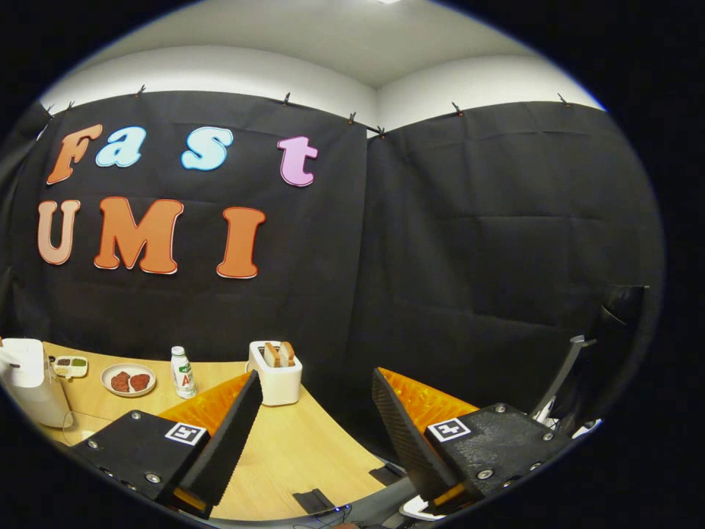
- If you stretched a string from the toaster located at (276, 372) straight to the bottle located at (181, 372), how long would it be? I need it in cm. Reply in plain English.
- The actual distance between the toaster located at (276, 372) and the bottle located at (181, 372) is close to 27.3 cm.
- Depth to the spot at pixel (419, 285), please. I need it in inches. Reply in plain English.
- The distance between the lens and the spot at pixel (419, 285) is 35.2 in.
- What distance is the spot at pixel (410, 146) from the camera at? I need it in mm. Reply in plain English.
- The spot at pixel (410, 146) has a depth from the camera of 1012 mm.
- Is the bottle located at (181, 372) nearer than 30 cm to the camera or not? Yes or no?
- no
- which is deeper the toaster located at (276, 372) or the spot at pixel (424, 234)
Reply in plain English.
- Between the toaster located at (276, 372) and the spot at pixel (424, 234), the greater distance from the camera belongs to the spot at pixel (424, 234).
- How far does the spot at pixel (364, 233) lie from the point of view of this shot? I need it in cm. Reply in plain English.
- The camera sees the spot at pixel (364, 233) at a depth of 116.2 cm.
